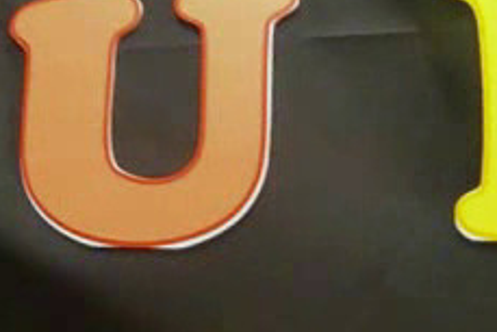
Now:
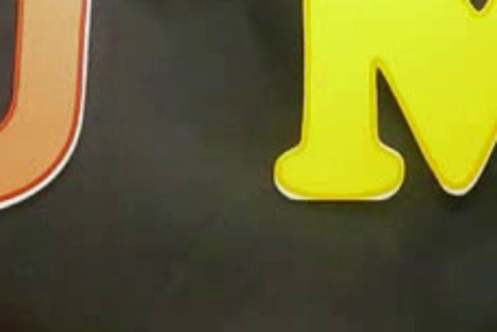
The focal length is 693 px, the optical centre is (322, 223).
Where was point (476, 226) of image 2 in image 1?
out of view
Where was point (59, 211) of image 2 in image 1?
[246, 249]
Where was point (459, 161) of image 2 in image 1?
out of view
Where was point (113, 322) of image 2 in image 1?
out of view
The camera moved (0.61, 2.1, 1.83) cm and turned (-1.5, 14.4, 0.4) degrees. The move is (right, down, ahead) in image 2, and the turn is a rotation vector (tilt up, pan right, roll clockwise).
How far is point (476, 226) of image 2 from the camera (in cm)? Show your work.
In image 1: out of view, so can't triangulate
Estimated depth ≈ 52.4 cm
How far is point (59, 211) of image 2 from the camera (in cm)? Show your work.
In image 1: (246, 249)
Lens distortion: too large to triangulate
Estimated depth ≈ 53.1 cm
